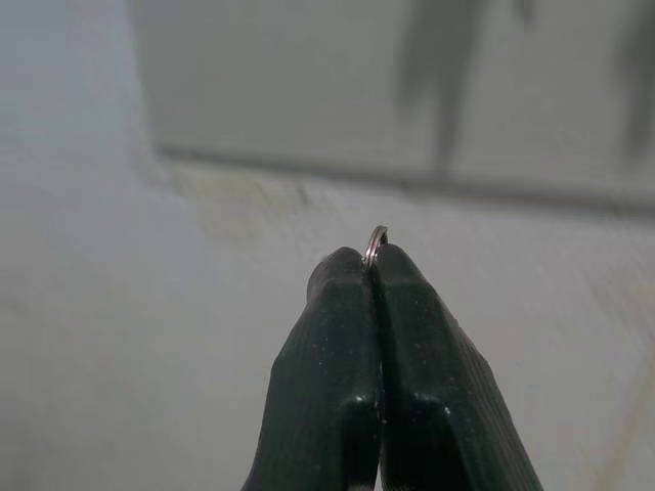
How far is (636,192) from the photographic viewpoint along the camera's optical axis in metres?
0.146

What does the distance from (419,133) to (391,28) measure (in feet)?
0.128

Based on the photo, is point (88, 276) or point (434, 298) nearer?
point (434, 298)

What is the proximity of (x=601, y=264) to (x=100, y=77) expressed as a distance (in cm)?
24.0

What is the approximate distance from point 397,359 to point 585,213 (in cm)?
13.0

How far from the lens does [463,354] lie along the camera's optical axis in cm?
6.4

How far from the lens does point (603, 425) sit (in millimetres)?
190

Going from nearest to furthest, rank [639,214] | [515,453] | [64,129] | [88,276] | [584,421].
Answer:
[515,453] → [639,214] → [584,421] → [64,129] → [88,276]

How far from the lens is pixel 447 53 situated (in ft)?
0.478

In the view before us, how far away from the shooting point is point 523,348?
0.619 feet

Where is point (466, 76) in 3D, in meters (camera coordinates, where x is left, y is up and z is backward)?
(-0.049, 0.058, -0.147)

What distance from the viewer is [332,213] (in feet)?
0.636

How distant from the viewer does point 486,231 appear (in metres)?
0.171

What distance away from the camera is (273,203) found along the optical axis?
0.202 metres

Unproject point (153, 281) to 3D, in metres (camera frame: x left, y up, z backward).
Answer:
(0.110, -0.026, -0.261)

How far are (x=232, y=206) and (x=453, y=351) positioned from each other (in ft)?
0.548

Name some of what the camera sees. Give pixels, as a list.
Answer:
- key ring (376,240)

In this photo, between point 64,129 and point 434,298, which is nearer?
point 434,298
